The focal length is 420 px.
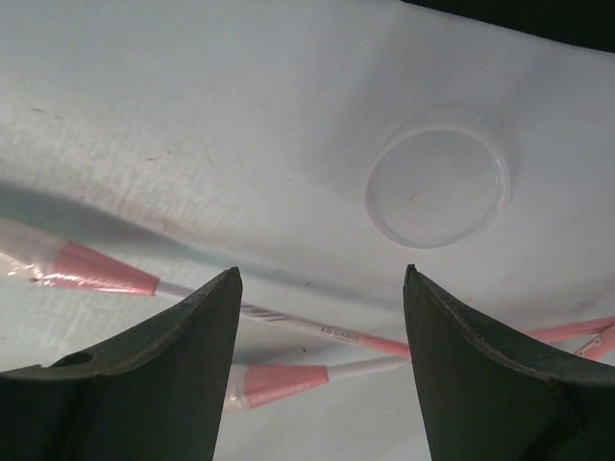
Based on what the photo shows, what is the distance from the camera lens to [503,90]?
166 mm

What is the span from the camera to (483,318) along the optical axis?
0.097 meters

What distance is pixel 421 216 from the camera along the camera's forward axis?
0.195 meters

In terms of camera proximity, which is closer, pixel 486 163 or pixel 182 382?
pixel 182 382

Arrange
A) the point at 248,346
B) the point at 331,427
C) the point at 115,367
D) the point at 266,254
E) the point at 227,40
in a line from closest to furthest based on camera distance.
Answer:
1. the point at 115,367
2. the point at 227,40
3. the point at 266,254
4. the point at 248,346
5. the point at 331,427

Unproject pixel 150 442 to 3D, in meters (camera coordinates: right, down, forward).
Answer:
(-0.027, 0.037, 0.073)

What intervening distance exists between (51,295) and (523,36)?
25.6cm

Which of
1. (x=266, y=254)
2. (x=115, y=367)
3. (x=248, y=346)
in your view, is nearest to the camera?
(x=115, y=367)

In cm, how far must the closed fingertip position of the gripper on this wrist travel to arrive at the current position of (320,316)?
8.2

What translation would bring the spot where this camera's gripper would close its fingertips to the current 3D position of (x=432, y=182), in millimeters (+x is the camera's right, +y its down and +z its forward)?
(52, -39, 37)

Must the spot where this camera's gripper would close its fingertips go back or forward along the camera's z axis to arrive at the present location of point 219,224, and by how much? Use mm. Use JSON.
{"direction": "forward", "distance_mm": 51}

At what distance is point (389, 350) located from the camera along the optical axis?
0.217m

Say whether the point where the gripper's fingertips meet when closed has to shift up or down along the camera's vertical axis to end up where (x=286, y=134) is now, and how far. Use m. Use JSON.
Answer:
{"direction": "up", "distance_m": 0.058}

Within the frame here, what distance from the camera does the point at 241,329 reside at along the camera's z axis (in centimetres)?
23.1

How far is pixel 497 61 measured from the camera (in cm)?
16.1

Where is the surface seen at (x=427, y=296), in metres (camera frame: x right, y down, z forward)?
(0.033, 0.018, 0.114)

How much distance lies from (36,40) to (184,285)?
12.4 cm

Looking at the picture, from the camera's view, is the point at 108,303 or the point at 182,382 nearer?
the point at 182,382

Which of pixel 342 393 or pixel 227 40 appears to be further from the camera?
pixel 342 393

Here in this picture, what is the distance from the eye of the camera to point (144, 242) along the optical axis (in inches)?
8.14

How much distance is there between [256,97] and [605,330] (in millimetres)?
202

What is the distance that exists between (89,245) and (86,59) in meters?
0.088

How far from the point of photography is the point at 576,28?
15.3cm

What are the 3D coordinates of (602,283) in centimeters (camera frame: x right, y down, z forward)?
(15.4, 2.8, 20.9)

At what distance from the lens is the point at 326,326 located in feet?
0.751

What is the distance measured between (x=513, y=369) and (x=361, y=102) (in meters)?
0.131
